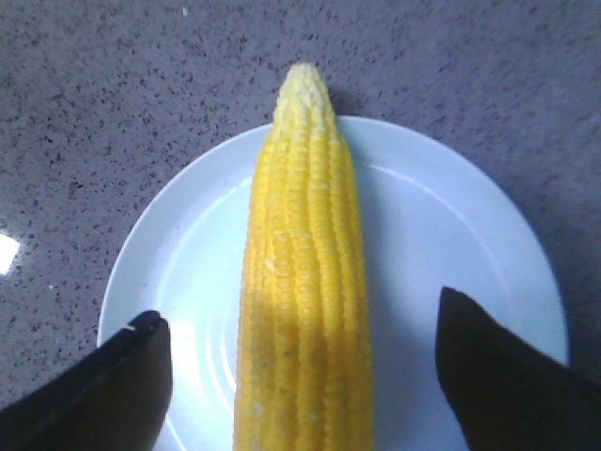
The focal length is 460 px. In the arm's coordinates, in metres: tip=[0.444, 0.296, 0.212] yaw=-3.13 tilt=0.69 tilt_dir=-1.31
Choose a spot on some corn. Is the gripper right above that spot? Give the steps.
Corn: at (305, 283)
Going straight down, the gripper lands at: (334, 346)
Offset right in the picture: about -0.009 m
Offset up in the picture: about 0.020 m
Picture right, in the arm's axes = (cos(yaw), sin(yaw)) = (cos(-3.13), sin(-3.13)) = (-1.000, -0.012)
Picture up, in the arm's axes = (-sin(yaw), cos(yaw)) = (0.012, -1.000)
Move = offset right * picture right + offset up * picture up = -0.009 * (-1.000, -0.012) + 0.020 * (0.012, -1.000) = (0.009, -0.020) m
Target = tip + move = (0.444, 0.296) + (0.009, -0.020) = (0.453, 0.276) m
Distance to move = sqrt(0.009^2 + (-0.020)^2) = 0.022 m
Lined up (within 0.02 m)? 0.022 >= 0.02, so no
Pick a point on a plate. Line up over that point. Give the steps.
Plate: at (441, 216)
Going straight down, the gripper lands at: (334, 346)
Offset right in the picture: about 0.043 m
Offset up in the picture: about 0.053 m
Picture right, in the arm's axes = (cos(yaw), sin(yaw)) = (cos(-3.13), sin(-3.13)) = (-1.000, -0.012)
Picture up, in the arm's axes = (-sin(yaw), cos(yaw)) = (0.012, -1.000)
Move = offset right * picture right + offset up * picture up = 0.043 * (-1.000, -0.012) + 0.053 * (0.012, -1.000) = (-0.042, -0.054) m
Target = tip + move = (0.444, 0.296) + (-0.042, -0.054) = (0.402, 0.242) m
Distance to move = sqrt((-0.042)^2 + (-0.054)^2) = 0.068 m
Lined up before moving (within 0.02 m)? 0.068 >= 0.02, so no
